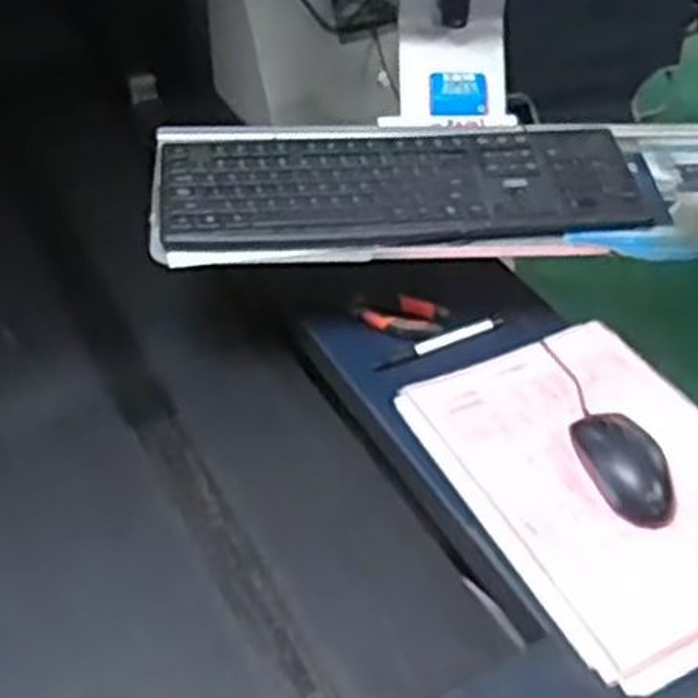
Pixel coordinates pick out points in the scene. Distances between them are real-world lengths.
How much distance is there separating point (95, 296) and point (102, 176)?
193 millimetres

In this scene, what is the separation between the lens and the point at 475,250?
91.8 cm

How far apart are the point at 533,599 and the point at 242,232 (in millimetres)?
390

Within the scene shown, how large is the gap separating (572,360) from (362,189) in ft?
0.816

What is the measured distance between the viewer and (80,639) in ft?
2.566

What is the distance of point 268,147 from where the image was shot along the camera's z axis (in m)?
0.964

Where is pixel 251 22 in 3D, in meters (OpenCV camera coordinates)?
(-0.111, -0.377, 1.167)

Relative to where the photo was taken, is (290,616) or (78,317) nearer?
(290,616)

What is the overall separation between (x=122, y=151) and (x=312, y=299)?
1.218 ft

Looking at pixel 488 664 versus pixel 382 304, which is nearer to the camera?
pixel 488 664

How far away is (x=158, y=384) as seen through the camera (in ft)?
3.222

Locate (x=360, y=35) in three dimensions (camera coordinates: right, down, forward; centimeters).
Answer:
(1.5, -38.0, 122.1)

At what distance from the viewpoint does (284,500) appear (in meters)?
0.882

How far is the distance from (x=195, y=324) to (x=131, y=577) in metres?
0.302

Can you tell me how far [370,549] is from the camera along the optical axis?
2.763ft

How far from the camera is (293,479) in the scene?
0.900 meters

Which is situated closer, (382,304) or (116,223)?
(382,304)

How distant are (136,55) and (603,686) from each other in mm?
1117

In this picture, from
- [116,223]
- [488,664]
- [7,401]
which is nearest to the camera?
[488,664]

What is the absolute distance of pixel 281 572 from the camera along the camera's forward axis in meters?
0.827

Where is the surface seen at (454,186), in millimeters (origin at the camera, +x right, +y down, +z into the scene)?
(99, -153, 950)

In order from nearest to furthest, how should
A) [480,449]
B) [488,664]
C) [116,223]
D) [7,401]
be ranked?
1. [488,664]
2. [480,449]
3. [7,401]
4. [116,223]

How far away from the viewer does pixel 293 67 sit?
1201 mm
